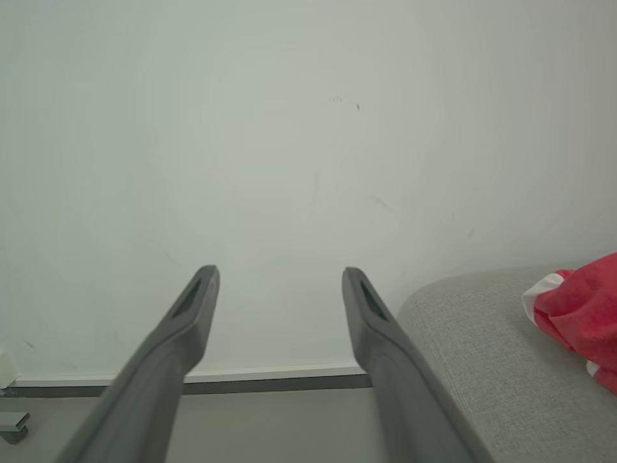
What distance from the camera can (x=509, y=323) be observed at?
345mm

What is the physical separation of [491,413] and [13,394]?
3.749 ft

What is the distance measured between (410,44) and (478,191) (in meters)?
0.259

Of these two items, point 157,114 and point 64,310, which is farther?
point 64,310

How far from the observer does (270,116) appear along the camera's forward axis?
536mm

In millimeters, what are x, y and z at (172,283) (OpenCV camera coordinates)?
(-292, 110, 648)

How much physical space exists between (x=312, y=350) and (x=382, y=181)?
0.394 metres

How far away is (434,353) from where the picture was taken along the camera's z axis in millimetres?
366

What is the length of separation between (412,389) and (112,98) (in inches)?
25.50

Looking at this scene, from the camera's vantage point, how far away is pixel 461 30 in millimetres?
486

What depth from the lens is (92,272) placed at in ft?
2.130

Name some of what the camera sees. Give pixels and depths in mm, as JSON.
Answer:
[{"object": "seat", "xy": [472, 348], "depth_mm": 338}]

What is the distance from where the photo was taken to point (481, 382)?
0.300m

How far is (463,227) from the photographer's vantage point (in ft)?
1.905

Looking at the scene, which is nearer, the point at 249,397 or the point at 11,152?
the point at 11,152

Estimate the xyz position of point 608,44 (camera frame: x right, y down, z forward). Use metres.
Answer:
(0.431, -0.270, 0.477)

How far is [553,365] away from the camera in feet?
0.924

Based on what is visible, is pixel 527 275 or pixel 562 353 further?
pixel 527 275
